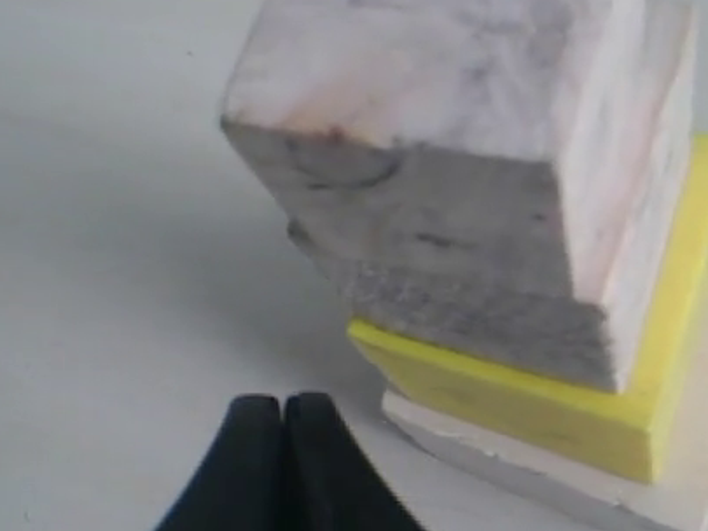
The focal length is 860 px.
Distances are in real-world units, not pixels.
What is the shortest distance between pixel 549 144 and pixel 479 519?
229 mm

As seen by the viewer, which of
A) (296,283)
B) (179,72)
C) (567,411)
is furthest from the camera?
(179,72)

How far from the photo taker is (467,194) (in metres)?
0.104

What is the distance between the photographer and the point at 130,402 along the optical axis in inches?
13.91

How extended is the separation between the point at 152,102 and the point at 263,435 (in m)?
0.333

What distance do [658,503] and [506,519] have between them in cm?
9.2

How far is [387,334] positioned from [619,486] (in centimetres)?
7.4

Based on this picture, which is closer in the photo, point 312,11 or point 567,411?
point 312,11

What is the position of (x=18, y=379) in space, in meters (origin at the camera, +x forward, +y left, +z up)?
(0.374, 0.148, -0.051)

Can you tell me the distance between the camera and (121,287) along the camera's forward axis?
14.78 inches

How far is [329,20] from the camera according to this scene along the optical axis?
10.6 centimetres

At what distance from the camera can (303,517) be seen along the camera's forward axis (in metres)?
0.091

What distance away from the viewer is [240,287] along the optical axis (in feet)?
1.172

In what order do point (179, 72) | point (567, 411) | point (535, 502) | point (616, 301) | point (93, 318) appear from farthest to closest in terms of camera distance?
point (179, 72)
point (93, 318)
point (535, 502)
point (567, 411)
point (616, 301)

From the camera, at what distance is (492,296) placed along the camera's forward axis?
0.446 ft

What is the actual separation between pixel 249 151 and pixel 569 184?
41mm

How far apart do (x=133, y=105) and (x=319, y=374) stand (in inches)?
6.76

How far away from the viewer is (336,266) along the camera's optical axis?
0.488 ft

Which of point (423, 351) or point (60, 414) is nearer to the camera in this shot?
point (423, 351)

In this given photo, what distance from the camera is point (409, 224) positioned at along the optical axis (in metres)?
0.118

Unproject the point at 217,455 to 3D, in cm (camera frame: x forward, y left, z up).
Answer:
(9.8, 1.5, -2.1)

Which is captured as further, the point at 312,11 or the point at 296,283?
the point at 296,283

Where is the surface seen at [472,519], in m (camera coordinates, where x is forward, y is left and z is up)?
(0.299, -0.039, -0.084)
